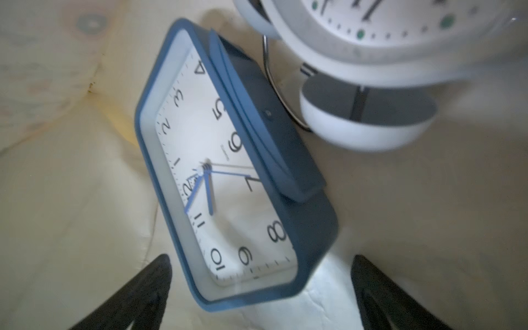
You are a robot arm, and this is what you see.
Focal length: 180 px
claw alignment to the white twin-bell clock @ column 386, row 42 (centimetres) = right 3.4, up 9.3
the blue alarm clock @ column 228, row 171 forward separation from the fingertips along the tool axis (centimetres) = 3.4
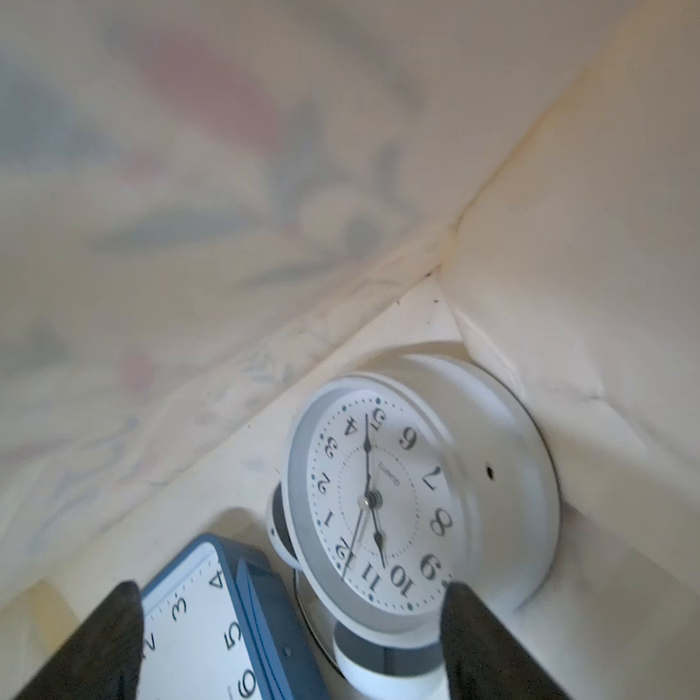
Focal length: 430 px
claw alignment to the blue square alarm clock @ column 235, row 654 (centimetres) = left 3.0, down 13.3
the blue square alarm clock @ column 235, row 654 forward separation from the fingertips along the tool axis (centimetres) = 7.3
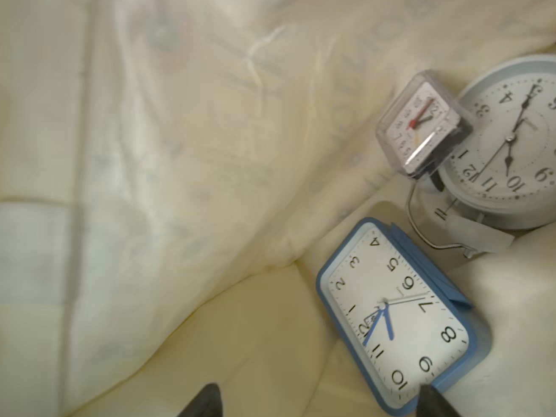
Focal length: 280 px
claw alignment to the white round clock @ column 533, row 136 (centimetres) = right 14.9, up 6.0
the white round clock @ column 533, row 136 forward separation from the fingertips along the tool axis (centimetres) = 14.8
